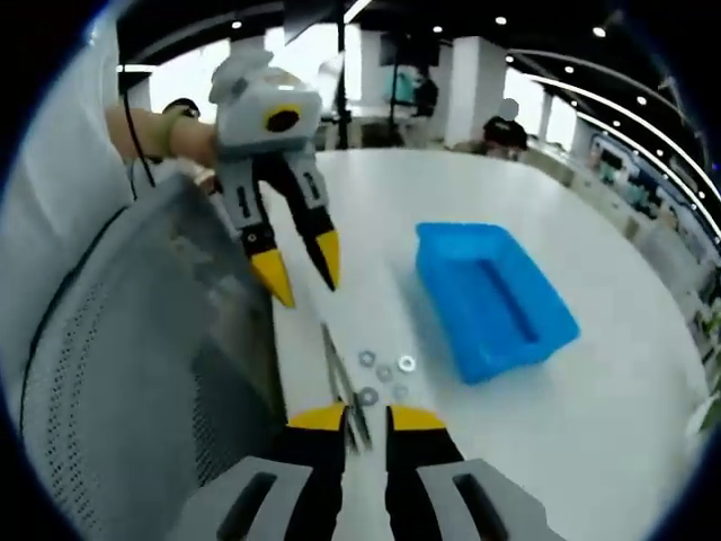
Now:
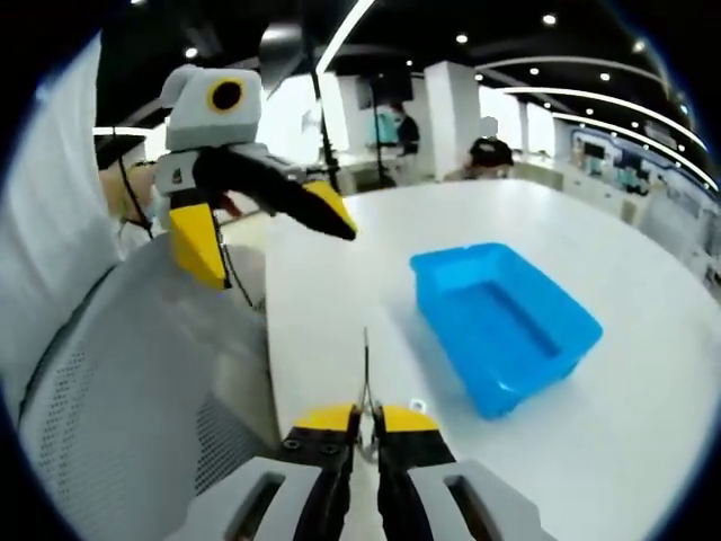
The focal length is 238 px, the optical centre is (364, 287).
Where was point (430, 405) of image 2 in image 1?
[419, 361]
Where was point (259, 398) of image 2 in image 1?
[259, 340]
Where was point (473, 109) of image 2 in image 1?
[497, 88]
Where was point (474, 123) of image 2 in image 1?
[495, 101]
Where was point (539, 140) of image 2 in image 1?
[557, 133]
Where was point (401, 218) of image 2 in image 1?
[409, 181]
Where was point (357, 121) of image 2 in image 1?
[375, 75]
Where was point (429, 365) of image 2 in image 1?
[422, 327]
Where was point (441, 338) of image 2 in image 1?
[435, 304]
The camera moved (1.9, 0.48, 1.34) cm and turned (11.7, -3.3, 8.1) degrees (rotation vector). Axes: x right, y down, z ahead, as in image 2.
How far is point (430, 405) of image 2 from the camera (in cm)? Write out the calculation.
Match in image 1: (419, 361)
Lens distortion: too large to triangulate
Estimated depth ≈ 16.3 cm
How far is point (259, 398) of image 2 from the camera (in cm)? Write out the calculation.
Match in image 1: (259, 340)
Lens distortion: too large to triangulate
Estimated depth ≈ 19.5 cm
